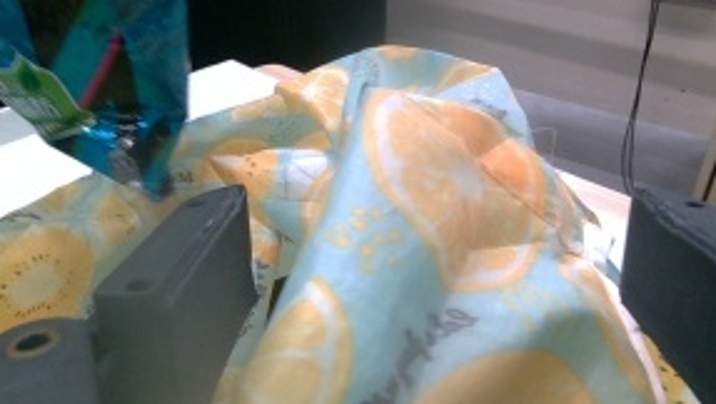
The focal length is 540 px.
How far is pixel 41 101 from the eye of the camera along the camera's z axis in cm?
19.4

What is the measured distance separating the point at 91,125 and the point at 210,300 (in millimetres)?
148

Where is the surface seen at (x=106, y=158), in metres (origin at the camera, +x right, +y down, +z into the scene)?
(-0.092, -0.016, 0.202)

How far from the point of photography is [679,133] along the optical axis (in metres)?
1.37

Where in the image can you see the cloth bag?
[435, 260]

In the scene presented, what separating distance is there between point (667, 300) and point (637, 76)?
148.7 centimetres

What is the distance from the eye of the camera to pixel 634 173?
150.7 centimetres

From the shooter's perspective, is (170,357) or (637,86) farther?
(637,86)

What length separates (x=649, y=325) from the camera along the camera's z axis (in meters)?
0.09

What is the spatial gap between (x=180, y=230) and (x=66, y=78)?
13.6cm

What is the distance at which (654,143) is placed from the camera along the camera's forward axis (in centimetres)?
142.4

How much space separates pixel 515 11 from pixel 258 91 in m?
1.09

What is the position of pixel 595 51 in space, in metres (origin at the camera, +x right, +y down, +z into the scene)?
(0.633, -0.403, 1.398)

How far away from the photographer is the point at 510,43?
5.104 ft

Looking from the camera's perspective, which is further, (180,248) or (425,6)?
(425,6)

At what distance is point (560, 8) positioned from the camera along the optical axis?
140.8 cm

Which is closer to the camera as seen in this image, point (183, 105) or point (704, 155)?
point (183, 105)

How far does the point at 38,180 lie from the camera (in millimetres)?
516
